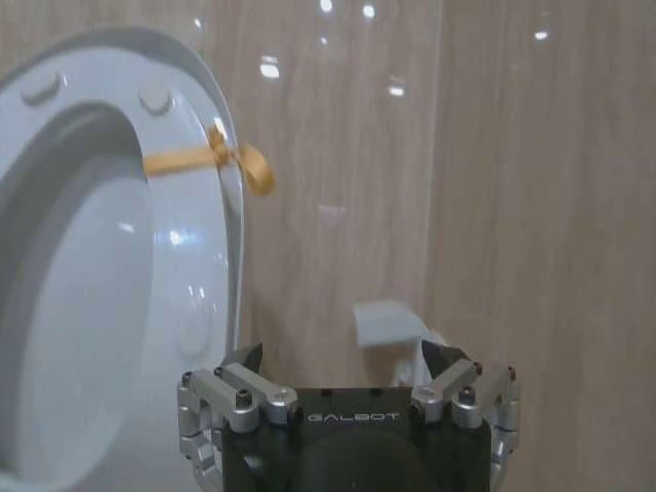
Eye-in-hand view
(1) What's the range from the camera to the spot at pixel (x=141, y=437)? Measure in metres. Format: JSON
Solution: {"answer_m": 0.283}
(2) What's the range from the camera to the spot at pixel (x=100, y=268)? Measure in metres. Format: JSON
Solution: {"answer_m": 0.385}
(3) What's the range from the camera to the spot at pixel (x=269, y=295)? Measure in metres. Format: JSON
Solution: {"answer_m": 0.649}
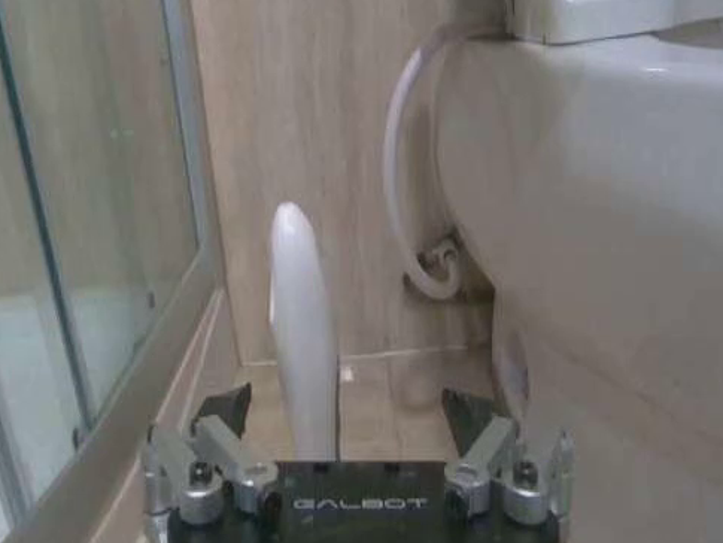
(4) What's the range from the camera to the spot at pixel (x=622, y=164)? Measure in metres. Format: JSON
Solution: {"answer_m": 0.298}
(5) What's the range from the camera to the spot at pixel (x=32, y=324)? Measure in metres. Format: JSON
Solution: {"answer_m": 0.390}
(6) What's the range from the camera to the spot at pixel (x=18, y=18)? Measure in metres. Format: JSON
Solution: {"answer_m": 0.384}
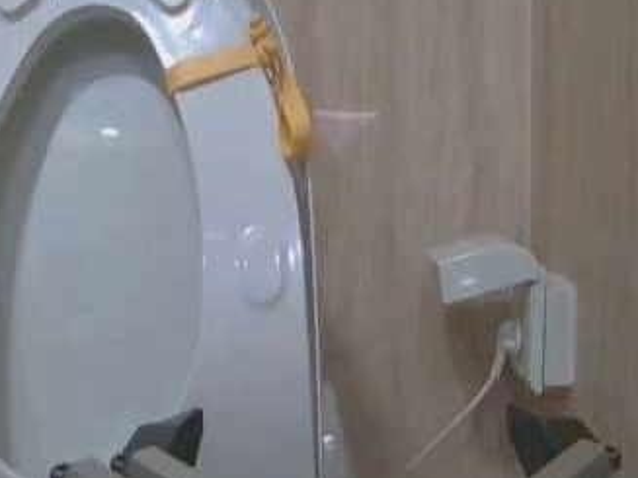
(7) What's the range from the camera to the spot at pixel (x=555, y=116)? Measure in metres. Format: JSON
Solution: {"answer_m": 0.738}
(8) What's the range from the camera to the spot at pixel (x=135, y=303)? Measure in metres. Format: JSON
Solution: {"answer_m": 0.549}
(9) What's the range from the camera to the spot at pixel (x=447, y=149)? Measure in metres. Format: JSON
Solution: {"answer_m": 0.813}
